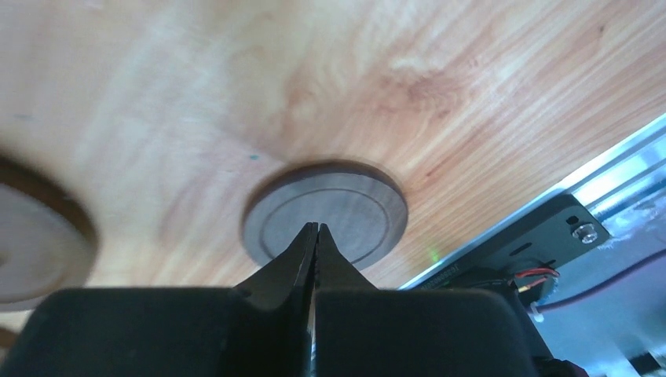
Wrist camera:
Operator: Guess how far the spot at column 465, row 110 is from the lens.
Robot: ~14.8 cm
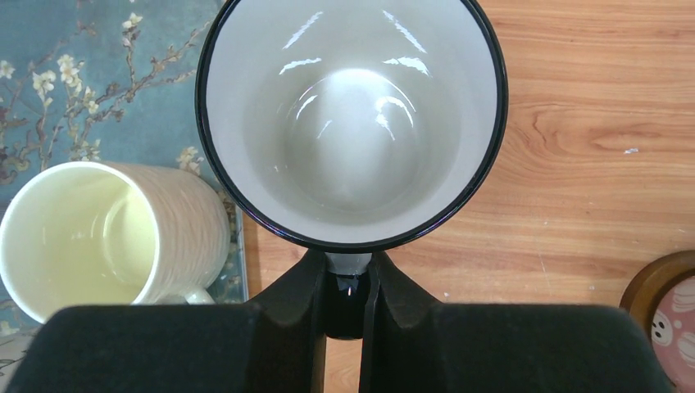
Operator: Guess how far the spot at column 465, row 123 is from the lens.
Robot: ~10.9 cm
